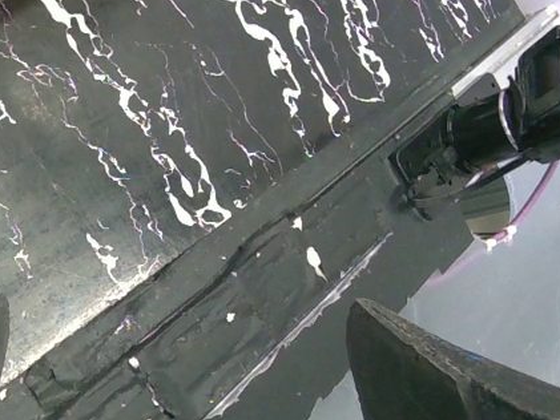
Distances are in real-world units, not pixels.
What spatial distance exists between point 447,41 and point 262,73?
25.6 cm

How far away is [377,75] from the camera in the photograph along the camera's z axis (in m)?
0.545

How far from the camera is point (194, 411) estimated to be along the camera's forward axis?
1.186 feet

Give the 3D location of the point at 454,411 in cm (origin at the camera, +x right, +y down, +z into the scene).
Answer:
(2.7, 3.2, 9.4)

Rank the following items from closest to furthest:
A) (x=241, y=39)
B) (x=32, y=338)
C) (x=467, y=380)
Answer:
(x=467, y=380) < (x=32, y=338) < (x=241, y=39)

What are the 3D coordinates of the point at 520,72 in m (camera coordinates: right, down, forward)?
(0.194, -0.112, 0.514)

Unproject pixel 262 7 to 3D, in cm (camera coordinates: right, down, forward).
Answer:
(-1.6, -16.3, 47.3)

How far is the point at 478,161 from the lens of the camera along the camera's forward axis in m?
0.561

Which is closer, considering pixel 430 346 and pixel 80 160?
pixel 430 346

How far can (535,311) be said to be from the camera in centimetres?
62.2

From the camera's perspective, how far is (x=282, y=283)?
430mm

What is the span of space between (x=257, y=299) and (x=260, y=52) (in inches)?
7.61

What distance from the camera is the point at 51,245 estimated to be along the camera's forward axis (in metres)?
0.323

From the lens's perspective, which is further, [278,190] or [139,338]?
[278,190]

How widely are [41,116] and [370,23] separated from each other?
0.333m

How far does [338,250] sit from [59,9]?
272 mm

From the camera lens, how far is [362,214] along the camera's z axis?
1.634ft

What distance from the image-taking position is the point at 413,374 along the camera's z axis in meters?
0.110

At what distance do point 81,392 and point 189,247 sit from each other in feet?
0.386

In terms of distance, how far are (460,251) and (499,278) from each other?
2.41 inches

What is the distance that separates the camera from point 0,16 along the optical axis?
33.3cm

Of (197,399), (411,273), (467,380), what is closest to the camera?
(467,380)

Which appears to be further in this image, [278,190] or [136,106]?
[278,190]
